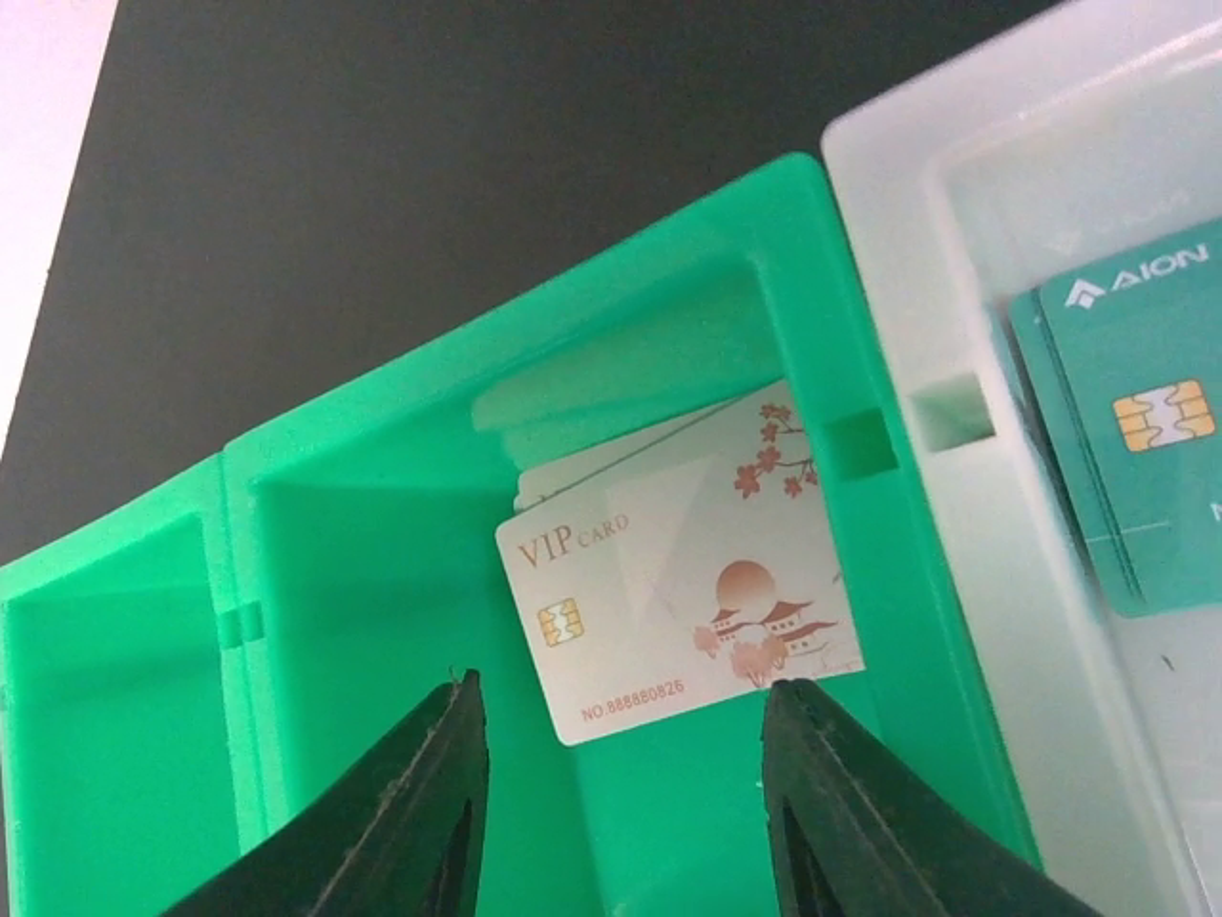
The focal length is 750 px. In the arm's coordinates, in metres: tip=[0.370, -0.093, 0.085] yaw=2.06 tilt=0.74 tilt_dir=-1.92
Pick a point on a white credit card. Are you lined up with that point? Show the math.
White credit card: pixel (676, 583)
Where the gripper would land if it went straight down: (783, 651)
Offset right in the picture ≈ -0.023 m
Offset up in the picture ≈ 0.012 m
Picture right, in the arm's axes = (cos(yaw), sin(yaw)) = (cos(2.06), sin(2.06)) = (-0.470, 0.883)
Picture up, in the arm's axes = (-sin(yaw), cos(yaw)) = (-0.883, -0.470)
Move = offset right · picture right + offset up · picture up = -0.023 · (-0.470, 0.883) + 0.012 · (-0.883, -0.470) = (0.000, -0.026) m
Goal = tip + move = (0.370, -0.093) + (0.000, -0.026) = (0.370, -0.119) m
Distance to move = √(0.000² + (-0.026)²) = 0.026 m
Lined up (within 0.02 m)? 0.026 ≥ 0.02, so no
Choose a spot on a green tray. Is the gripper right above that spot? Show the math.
Green tray: pixel (294, 621)
Where the gripper would land if it went straight down: (783, 651)
Offset right in the picture ≈ -0.070 m
Offset up in the picture ≈ 0.007 m
Picture right, in the arm's axes = (cos(yaw), sin(yaw)) = (cos(2.06), sin(2.06)) = (-0.470, 0.883)
Picture up, in the arm's axes = (-sin(yaw), cos(yaw)) = (-0.883, -0.470)
Move = offset right · picture right + offset up · picture up = -0.070 · (-0.470, 0.883) + 0.007 · (-0.883, -0.470) = (0.027, -0.065) m
Goal = tip + move = (0.370, -0.093) + (0.027, -0.065) = (0.397, -0.158) m
Distance to move = √(0.027² + (-0.065)²) = 0.070 m
Lined up (within 0.02 m)? 0.070 ≥ 0.02, so no
